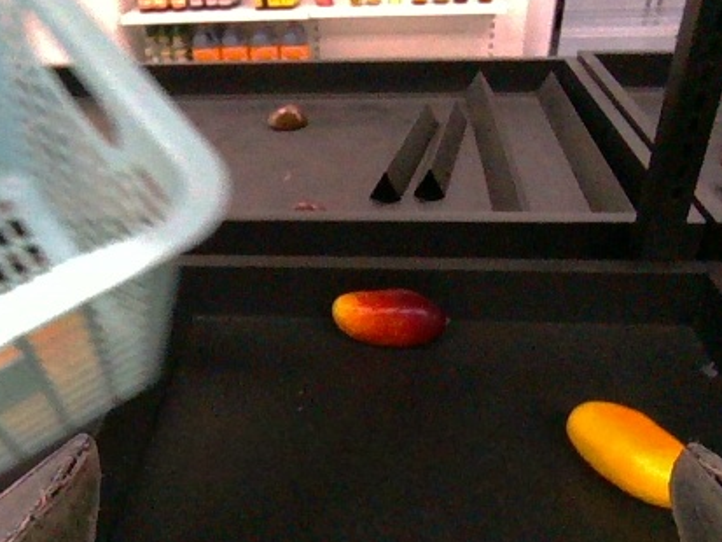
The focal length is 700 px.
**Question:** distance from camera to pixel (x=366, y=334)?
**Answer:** ~76.0 cm

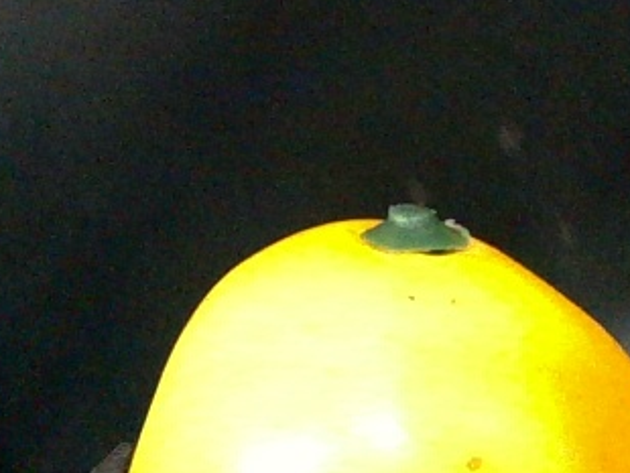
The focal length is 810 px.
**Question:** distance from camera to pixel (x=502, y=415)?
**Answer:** ~6.8 cm

